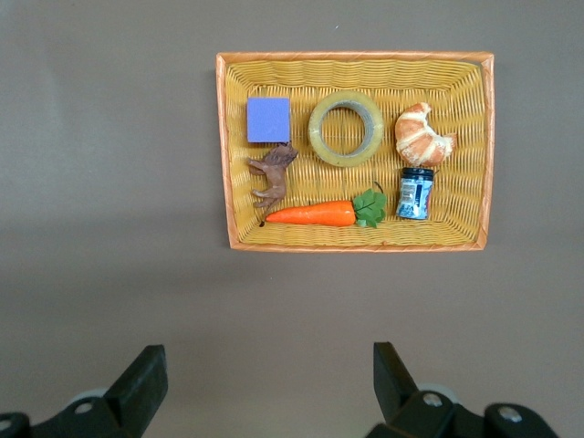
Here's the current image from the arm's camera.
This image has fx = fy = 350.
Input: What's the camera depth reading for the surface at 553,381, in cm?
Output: The surface at 553,381 sits 63.5 cm from the camera.
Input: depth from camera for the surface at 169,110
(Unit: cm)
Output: The camera sees the surface at 169,110 at a depth of 56.1 cm.
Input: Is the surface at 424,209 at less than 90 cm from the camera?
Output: Yes
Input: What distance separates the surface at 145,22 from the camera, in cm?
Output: Along the camera's viewing axis, the surface at 145,22 is 53.9 cm out.
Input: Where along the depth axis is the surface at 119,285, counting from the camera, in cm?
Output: Measured from the camera, the surface at 119,285 is 60.6 cm away.
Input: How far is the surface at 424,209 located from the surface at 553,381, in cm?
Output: Going straight from the surface at 424,209 to the surface at 553,381 covers 42.3 cm.
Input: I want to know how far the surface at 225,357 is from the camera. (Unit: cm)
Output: The surface at 225,357 appears at a camera distance of 62.7 cm.
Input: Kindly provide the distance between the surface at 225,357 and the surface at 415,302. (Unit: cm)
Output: The Euclidean distance from the surface at 225,357 to the surface at 415,302 measures 34.8 cm.
